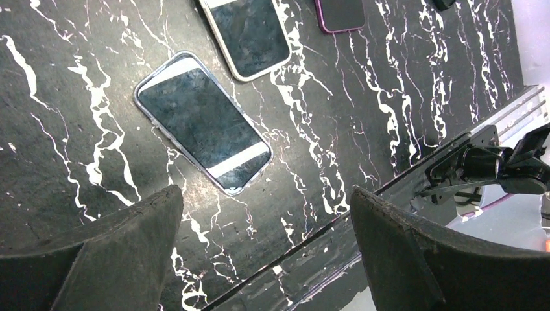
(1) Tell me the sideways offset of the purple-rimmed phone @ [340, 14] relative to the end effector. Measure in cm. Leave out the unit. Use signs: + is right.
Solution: 9.3
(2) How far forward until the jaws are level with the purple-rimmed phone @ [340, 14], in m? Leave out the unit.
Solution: 0.287
